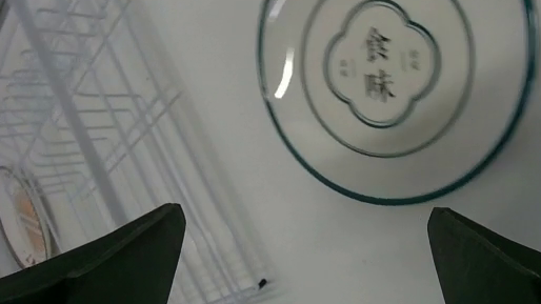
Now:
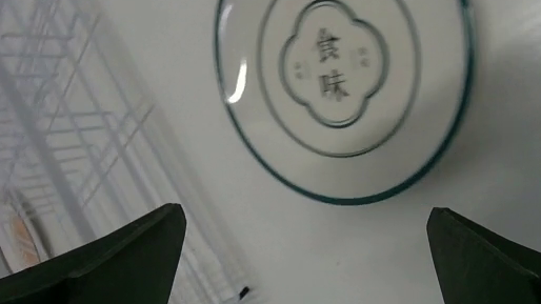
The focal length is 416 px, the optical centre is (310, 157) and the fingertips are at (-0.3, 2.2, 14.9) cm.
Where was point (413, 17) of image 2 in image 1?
[470, 23]
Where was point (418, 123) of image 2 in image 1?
[465, 129]
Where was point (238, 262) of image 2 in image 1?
[257, 253]
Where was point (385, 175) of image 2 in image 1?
[427, 178]
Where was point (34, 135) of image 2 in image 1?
[57, 112]
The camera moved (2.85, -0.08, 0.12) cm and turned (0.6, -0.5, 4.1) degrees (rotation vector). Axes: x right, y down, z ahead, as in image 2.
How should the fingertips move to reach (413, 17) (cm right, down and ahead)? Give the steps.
Same point in image 1: (470, 23)
Lens distortion: small
Without the rotation = (470, 23) rotated by (-0.6, 0.5, -4.1) degrees = (464, 16)
Shift in x = 464 - 413 = 51 px
Pixels from centre = 464 - 310 = 154 px
Depth = (focal length * move right - pixels from centre * move ahead) / shift = (416 * 2.85 - 154 * 0.12) / 51 = (1185.6 - 18.48) / 51 = 1167.12 / 51 = 22.9 cm
Right of the camera = (x - centre x) * depth / focal length = (413 - 310) * 22.9 / 416 = 5.7 cm
Down from the camera = (y - centre y) * depth / focal length = (17 - 157) * 22.9 / 416 = -7.7 cm
Offset = (right, down, depth) - fingertips = (5.7, -7.7, 22.9) - (-0.3, 2.2, 14.9) = (6.0, -9.9, 8.0) cm
Between the fingers? no
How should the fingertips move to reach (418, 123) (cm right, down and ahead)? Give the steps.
Same point in image 1: (465, 129)
Lens distortion: small
Without the rotation = (465, 129) rotated by (-0.6, 0.5, -4.1) degrees = (467, 122)
Shift in x = 467 - 418 = 49 px
Pixels from centre = 467 - 310 = 157 px
Depth = (focal length * move right - pixels from centre * move ahead) / shift = (416 * 2.85 - 157 * 0.12) / 49 = (1185.6 - 18.84) / 49 = 1166.76 / 49 = 23.8 cm
Right of the camera = (x - centre x) * depth / focal length = (418 - 310) * 23.8 / 416 = 6.2 cm
Down from the camera = (y - centre y) * depth / focal length = (123 - 157) * 23.8 / 416 = -1.9 cm
Offset = (right, down, depth) - fingertips = (6.2, -1.9, 23.8) - (-0.3, 2.2, 14.9) = (6.5, -4.1, 8.9) cm
Between the fingers? no
